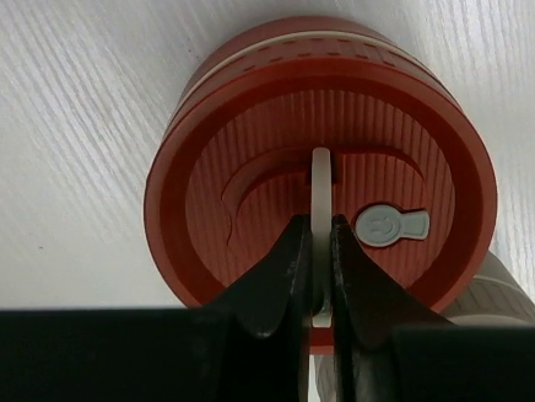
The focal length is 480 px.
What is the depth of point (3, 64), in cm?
18.2
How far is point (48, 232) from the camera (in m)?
0.220
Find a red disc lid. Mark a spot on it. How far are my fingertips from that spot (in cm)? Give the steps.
Where the fingertips would meet: pixel (318, 226), depth: about 14.9 cm
Red disc lid: pixel (297, 86), depth: about 13.5 cm
Forward = object depth - fingertip depth = 13.5 - 14.9 = -1.4 cm
Right of the fingertips: about -0.6 cm
Down from the fingertips: about -4.1 cm
Total distance = sqrt(forward^2 + right^2 + down^2) = sqrt((-1.4)^2 + (-0.6)^2 + (-4.1)^2) = 4.4 cm
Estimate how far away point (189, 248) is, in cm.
15.9
